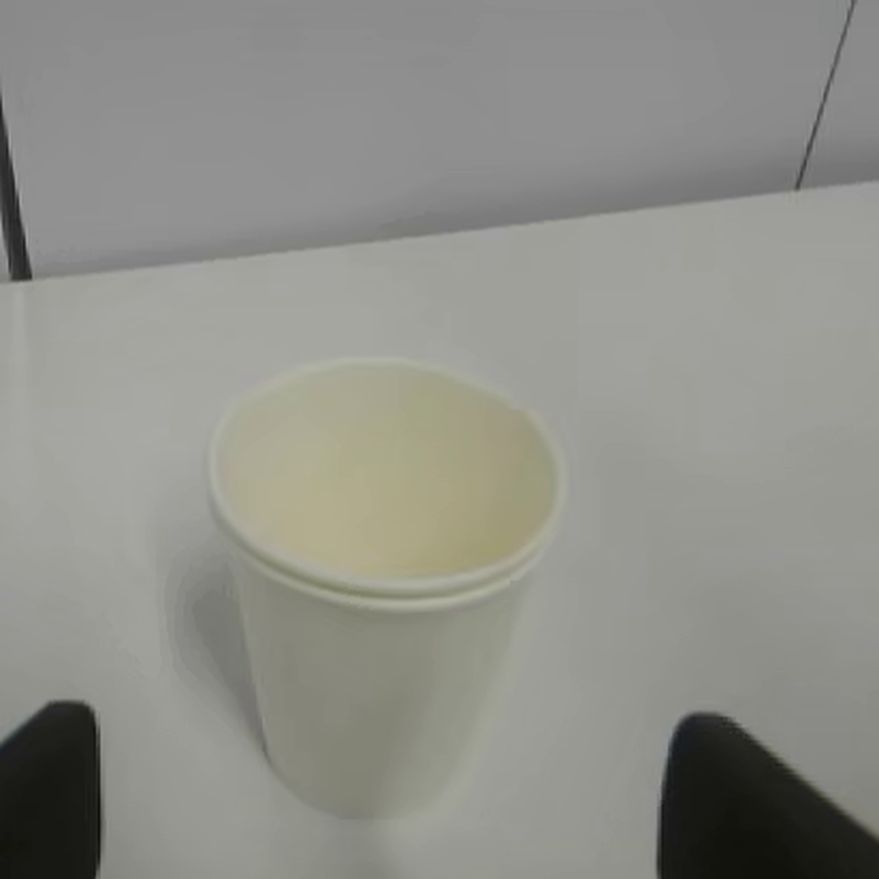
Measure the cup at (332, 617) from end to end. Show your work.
Physical size ≈ 10.1 cm
Endpoints: (275, 767), (428, 367)
Size in the image = √((428 - 275)² + (767 - 367)²) = 428 px
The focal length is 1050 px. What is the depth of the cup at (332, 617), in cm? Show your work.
Distance = focal length × physical size / size in the image = 1050 × 10.1 / 428 = 24.8 cm
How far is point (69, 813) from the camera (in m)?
0.107
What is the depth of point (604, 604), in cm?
30.2
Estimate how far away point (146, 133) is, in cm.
42.6
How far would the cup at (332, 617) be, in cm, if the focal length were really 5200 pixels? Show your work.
Distance = focal length × physical size / size in the image = 5200 × 10.1 / 428 = 122.7 cm
